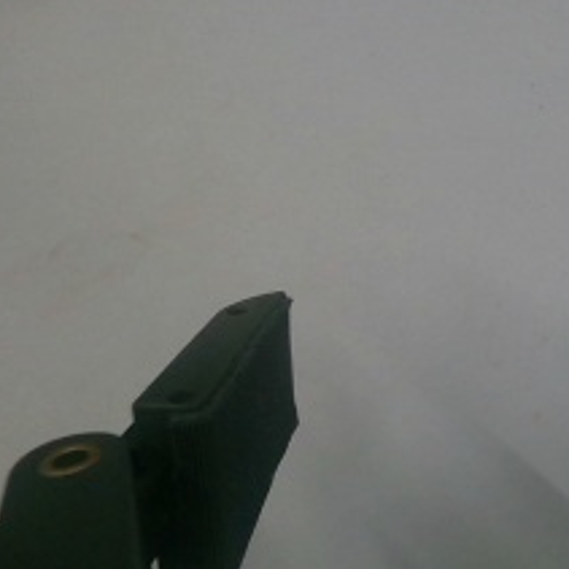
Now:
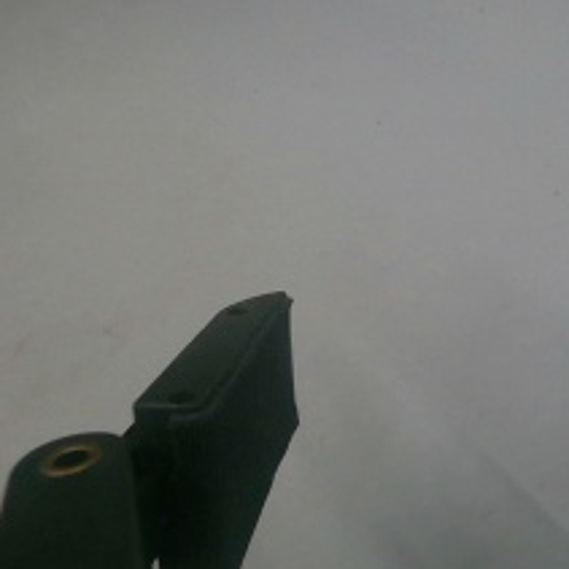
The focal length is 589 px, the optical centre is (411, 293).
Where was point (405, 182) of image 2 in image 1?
[401, 102]
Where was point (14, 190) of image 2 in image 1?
[27, 122]
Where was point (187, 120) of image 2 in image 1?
[187, 56]
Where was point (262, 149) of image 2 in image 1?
[263, 79]
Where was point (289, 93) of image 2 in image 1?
[283, 30]
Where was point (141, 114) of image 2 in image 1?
[142, 53]
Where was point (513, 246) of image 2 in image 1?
[505, 151]
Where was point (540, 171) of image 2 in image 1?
[525, 88]
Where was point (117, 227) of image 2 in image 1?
[132, 150]
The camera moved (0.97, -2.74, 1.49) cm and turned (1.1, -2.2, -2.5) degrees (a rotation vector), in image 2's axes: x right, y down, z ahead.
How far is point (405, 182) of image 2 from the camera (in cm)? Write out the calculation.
Same point in image 1: (401, 102)
Lens distortion: small
Corrected for the turn = (401, 102) rotated by (-1.1, 2.2, 2.5) degrees = (432, 115)
Parallax in y = 115 - 182 = -67 px
Pixels from centre = 115 - 293 = -178 px
Depth = (focal length · move down - pixels from centre · move ahead) / parallax = (589 · (-2.74) - (-178) · 1.49) / (-67) = (-1613.86 - (-265.22)) / (-67) = -1348.64 / (-67) = 20.1 cm
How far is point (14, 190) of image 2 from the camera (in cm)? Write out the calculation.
Same point in image 1: (27, 122)
Lens distortion: small
Corrected for the turn = (27, 122) rotated by (-1.1, 2.2, 2.5) degrees = (68, 122)
Parallax in y = 122 - 190 = -68 px
Pixels from centre = 122 - 293 = -171 px
Depth = (focal length · move down - pixels from centre · move ahead) / parallax = (589 · (-2.74) - (-171) · 1.49) / (-68) = (-1613.86 - (-254.79)) / (-68) = -1359.07 / (-68) = 20.0 cm
